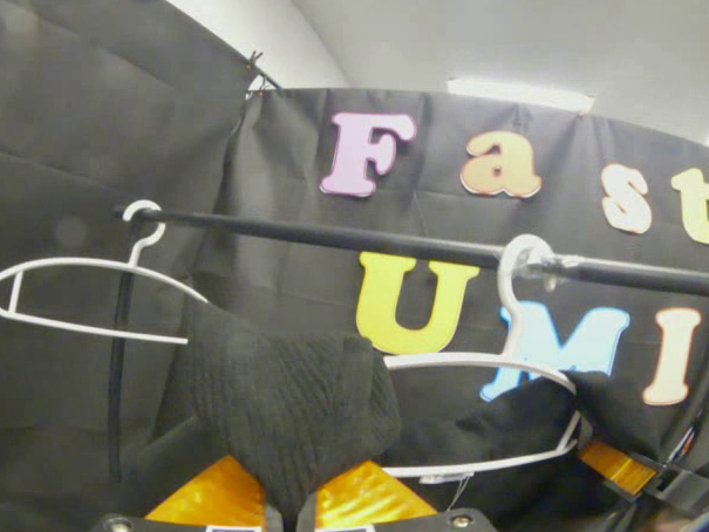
far object the black rail near (x=359, y=237) vs point (x=161, y=40)	Point (x=161, y=40).
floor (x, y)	Can't see any floor.
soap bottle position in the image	No soap bottle in this image.
